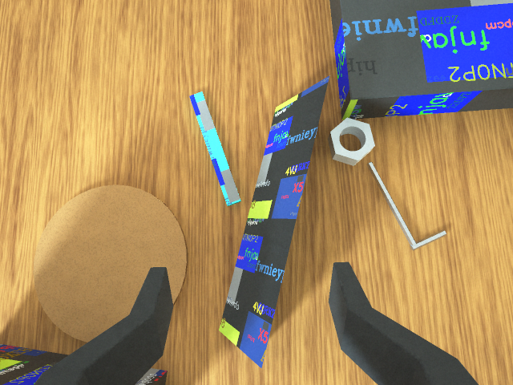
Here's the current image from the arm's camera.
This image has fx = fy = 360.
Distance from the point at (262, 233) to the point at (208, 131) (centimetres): 8.5
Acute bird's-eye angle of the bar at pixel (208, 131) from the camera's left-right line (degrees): 70
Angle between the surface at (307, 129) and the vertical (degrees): 28
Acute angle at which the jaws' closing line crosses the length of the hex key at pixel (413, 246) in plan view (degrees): 67
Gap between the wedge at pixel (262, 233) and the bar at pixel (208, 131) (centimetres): 0.7
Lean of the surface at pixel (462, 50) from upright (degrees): 90
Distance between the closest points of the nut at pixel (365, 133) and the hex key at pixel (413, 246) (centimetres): 0.5
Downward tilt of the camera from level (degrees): 78
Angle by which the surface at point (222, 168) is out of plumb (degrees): 90
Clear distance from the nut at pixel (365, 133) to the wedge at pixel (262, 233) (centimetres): 0.9
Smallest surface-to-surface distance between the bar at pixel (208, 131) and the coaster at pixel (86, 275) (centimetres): 3.4
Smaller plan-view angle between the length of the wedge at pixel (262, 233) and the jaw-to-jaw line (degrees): 74
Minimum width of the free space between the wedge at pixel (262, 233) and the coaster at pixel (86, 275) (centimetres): 2.9
